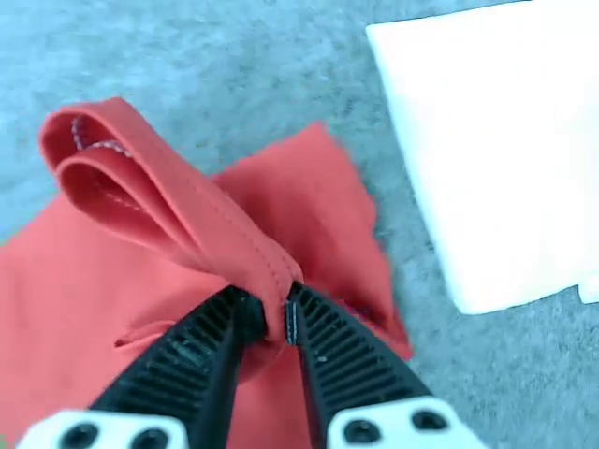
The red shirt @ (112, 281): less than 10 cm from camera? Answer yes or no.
No

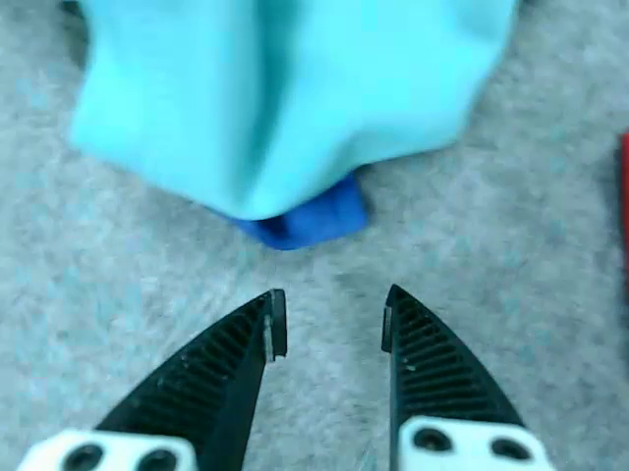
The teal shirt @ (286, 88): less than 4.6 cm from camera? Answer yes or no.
No

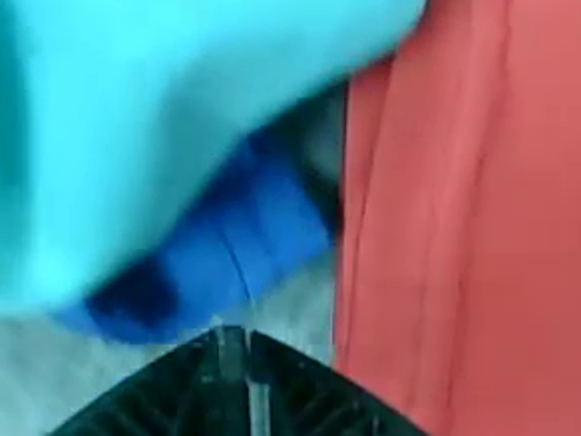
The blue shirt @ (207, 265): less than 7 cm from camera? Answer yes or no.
No

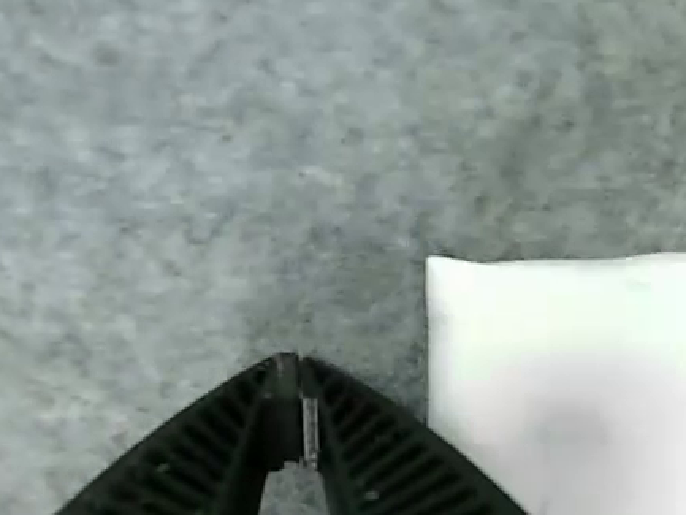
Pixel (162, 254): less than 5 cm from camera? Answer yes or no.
No

